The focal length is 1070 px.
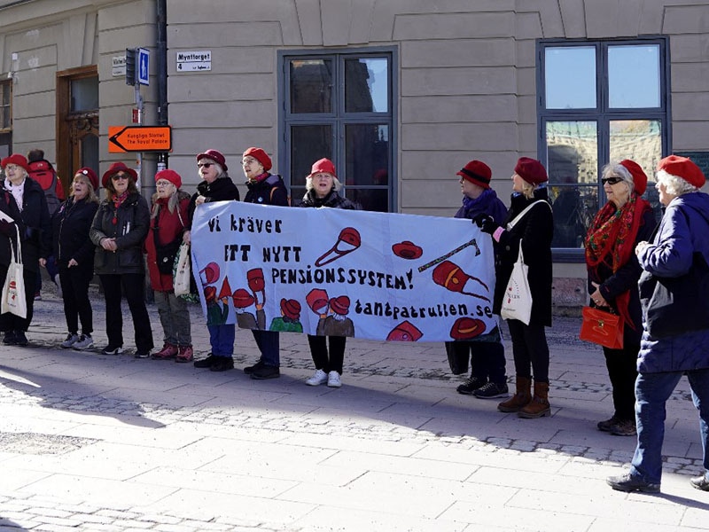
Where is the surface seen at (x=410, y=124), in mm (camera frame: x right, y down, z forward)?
(731, -1836, 13931)

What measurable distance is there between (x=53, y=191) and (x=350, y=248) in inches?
245

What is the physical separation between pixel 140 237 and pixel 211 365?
1.50m

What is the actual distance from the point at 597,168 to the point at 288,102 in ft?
13.8

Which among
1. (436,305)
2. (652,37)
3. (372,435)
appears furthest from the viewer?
(652,37)

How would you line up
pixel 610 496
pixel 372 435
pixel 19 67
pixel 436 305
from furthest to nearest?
1. pixel 19 67
2. pixel 436 305
3. pixel 372 435
4. pixel 610 496

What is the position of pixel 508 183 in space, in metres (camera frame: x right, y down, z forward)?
(1.94, -1.05, 13.58)

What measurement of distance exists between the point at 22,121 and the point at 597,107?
9522 mm

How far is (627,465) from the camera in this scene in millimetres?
6383

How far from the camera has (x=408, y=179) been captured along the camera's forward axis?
1399cm

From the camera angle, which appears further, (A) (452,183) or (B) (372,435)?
(A) (452,183)

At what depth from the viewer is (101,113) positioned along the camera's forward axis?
15.9 metres

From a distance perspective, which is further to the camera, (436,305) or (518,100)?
(518,100)

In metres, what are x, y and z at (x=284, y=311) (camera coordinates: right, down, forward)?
(-0.60, 0.39, 9.13)

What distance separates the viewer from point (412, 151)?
13.9 meters

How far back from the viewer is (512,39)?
44.8ft

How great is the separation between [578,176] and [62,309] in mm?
7009

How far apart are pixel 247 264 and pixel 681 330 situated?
14.7 feet

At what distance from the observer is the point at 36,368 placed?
9647 mm

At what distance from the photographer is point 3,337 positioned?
11.1 metres

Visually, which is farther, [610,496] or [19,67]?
[19,67]

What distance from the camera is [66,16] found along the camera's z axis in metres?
16.7

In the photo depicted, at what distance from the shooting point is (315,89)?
14495 millimetres
